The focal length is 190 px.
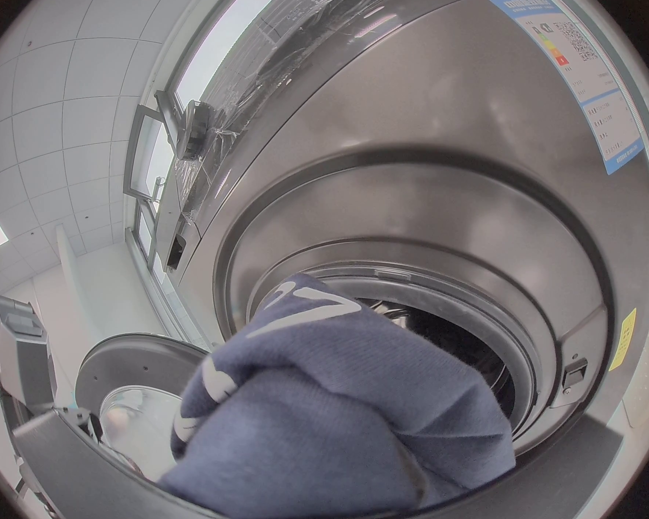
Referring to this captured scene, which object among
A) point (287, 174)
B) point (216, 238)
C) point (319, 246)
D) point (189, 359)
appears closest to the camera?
point (287, 174)

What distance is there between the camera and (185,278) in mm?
264

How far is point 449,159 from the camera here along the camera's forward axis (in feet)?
0.25

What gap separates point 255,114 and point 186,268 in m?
0.24

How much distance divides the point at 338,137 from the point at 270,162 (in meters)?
0.05

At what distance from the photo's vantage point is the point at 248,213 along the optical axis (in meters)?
0.15

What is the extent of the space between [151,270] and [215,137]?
4.06 meters

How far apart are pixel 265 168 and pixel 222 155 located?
0.05m

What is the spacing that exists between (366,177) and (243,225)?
4.38 inches

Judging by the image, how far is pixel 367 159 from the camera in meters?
0.09

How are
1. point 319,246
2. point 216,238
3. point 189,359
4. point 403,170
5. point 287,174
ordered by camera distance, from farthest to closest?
point 189,359 → point 216,238 → point 319,246 → point 287,174 → point 403,170

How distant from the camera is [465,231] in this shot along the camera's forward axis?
0.286 feet

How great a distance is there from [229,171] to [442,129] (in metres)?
0.15

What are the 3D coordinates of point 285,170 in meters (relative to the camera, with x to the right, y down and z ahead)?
(-0.024, -0.057, 0.114)

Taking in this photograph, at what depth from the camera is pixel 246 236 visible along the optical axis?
16.5 cm

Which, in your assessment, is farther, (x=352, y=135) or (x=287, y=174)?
(x=287, y=174)

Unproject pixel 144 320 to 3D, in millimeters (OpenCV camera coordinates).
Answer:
(-3197, 1076, 2448)

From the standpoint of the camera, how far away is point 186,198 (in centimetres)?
16.8

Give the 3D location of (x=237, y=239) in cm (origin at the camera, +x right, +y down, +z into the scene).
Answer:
(-8.2, -1.9, 17.0)

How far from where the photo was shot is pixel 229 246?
17.7 cm

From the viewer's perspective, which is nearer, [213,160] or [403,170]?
[403,170]

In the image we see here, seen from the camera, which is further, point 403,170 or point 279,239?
point 279,239

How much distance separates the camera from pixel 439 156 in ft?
0.25
